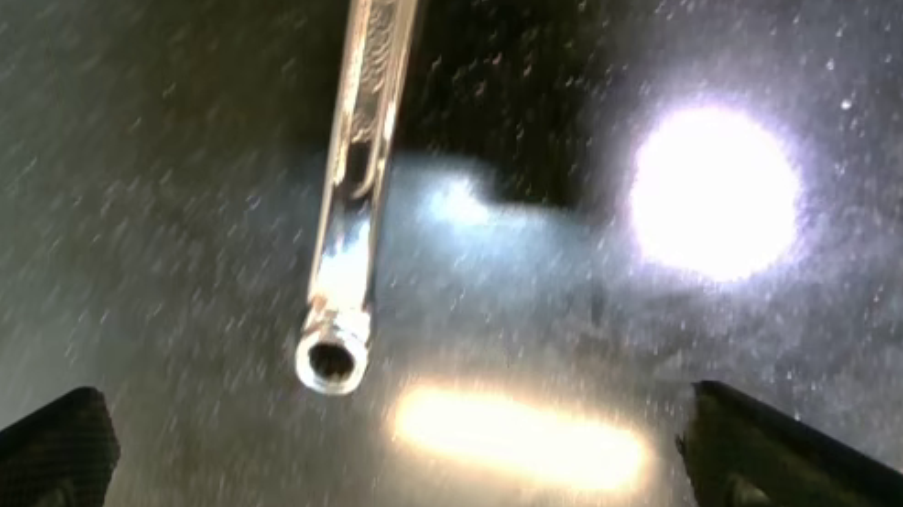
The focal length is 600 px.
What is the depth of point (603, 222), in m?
0.130
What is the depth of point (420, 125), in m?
0.129
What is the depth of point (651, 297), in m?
0.134
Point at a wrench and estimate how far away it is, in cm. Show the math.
Pixel: (367, 130)
Endpoints: (331, 127), (393, 136)
Span in the image = √((393 - 331)² + (136 - 127)²) = 63 px
Real span ≈ 1.3 cm
Distance from the camera = focal length × real span / span in the image = 600 × 1.3 / 63 = 12.4 cm
